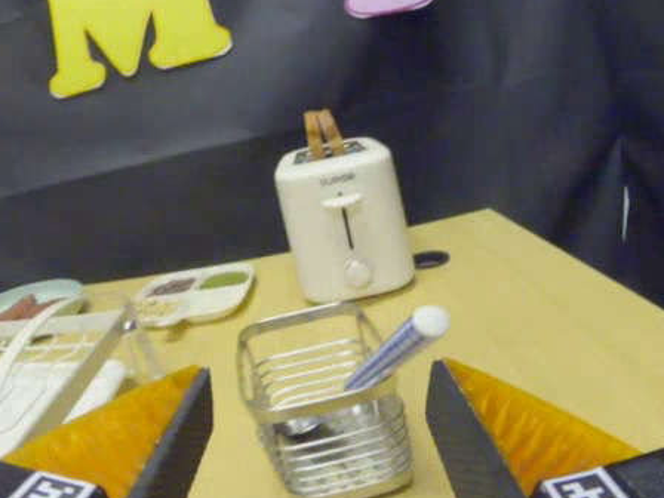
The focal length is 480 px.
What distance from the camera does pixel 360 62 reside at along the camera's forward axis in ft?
2.365

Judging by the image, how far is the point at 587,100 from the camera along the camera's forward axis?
733 mm

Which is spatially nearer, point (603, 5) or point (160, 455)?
point (160, 455)

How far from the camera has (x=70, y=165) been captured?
29.08 inches

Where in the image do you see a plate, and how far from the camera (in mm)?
[24, 301], 624 mm

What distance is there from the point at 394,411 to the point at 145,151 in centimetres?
68.9

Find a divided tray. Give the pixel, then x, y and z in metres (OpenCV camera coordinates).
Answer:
(194, 294), at (-0.166, 0.066, 0.568)

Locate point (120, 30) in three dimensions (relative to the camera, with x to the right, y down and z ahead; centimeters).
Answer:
(-36.8, -42.1, 68.3)

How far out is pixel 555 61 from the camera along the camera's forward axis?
0.715m

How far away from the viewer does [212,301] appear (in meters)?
0.530

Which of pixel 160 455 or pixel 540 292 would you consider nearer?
pixel 160 455

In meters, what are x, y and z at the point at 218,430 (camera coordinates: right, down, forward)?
(-0.077, 0.148, 0.306)

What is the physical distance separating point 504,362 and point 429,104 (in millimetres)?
567

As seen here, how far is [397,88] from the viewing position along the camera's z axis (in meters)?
0.735

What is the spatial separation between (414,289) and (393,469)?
270 millimetres

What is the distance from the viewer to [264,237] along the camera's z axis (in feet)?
2.590

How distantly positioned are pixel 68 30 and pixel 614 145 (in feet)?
3.387

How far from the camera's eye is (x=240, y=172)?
76.0cm

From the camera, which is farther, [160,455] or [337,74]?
[337,74]
